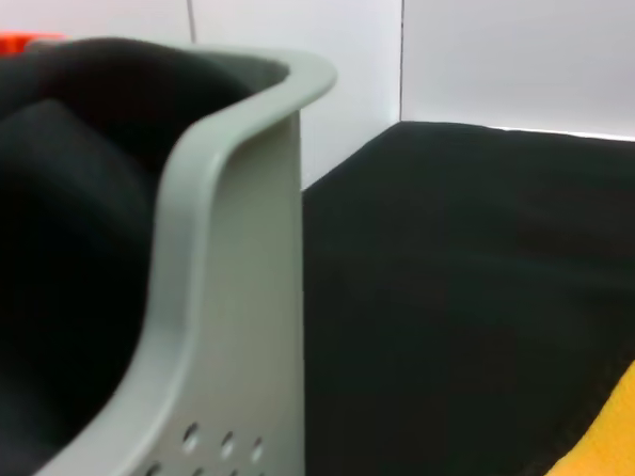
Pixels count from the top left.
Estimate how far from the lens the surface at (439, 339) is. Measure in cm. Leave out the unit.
40.6
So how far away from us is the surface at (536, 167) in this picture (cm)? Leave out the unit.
68.4
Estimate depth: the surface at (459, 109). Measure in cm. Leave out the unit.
81.2
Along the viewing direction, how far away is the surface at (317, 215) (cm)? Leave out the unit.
59.2
